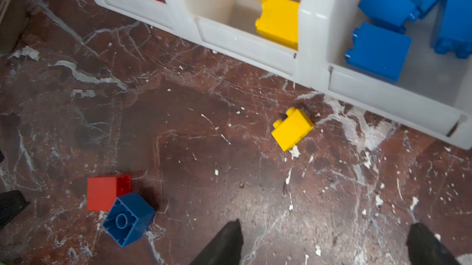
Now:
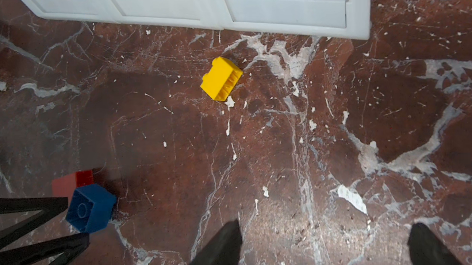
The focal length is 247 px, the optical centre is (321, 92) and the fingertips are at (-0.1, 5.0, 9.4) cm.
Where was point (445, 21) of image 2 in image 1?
out of view
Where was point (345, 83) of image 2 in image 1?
[421, 170]
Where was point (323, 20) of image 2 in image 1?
[426, 122]
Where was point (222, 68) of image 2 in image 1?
[299, 122]
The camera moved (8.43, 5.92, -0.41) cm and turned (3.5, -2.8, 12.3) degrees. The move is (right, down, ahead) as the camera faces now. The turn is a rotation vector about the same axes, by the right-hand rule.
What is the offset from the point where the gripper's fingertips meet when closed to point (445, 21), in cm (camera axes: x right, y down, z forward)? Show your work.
In image 1: out of view, so can't triangulate
Estimated depth: about 18.2 cm
Right of the camera: about 9.2 cm
Down from the camera: about -4.9 cm
From the fingertips = (right, down, depth) - fingertips = (9.2, -4.9, 18.2) - (-0.1, 5.0, 9.4) = (9.3, -9.9, 8.8) cm
If I closed now, would that point be between the fingertips? no
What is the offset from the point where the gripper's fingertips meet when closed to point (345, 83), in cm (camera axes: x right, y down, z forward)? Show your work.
In image 1: (421, 170)
Lens distortion: small
Corrected for the turn = (421, 170) rotated by (-3.5, 2.8, -12.3) degrees = (454, 163)
Shift in x = 454 - 345 = 109 px
Pixels from centre = 454 - 321 = 133 px
Depth = (focal length * move right - pixels from centre * move ahead) / shift = (247 * 8.43 - 133 * (-0.41)) / 109 = (2082.21 - (-54.53)) / 109 = 2136.74 / 109 = 19.6 cm
Right of the camera = (x - centre x) * depth / focal length = (345 - 321) * 19.6 / 247 = 1.9 cm
Down from the camera = (y - centre y) * depth / focal length = (83 - 92) * 19.6 / 247 = -0.7 cm
From the fingertips = (right, down, depth) - fingertips = (1.9, -0.7, 19.6) - (-0.1, 5.0, 9.4) = (2.0, -5.7, 10.2) cm
If I closed now, would that point be between the fingertips? no
